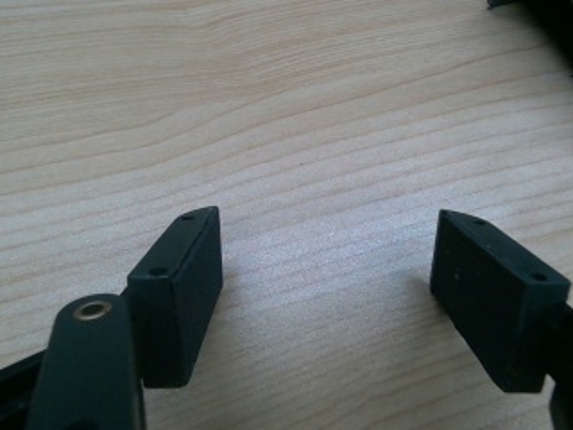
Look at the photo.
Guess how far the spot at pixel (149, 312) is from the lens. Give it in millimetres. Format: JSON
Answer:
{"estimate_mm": 66}
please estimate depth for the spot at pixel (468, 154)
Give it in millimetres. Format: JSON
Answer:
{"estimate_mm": 132}
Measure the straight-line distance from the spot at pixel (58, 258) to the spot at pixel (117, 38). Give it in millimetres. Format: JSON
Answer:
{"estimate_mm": 99}
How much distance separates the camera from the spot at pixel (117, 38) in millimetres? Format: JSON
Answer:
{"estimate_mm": 162}
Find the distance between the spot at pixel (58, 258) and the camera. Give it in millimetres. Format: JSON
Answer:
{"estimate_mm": 113}
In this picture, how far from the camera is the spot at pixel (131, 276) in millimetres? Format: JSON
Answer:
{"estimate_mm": 65}
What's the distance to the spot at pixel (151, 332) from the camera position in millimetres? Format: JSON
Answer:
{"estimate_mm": 67}
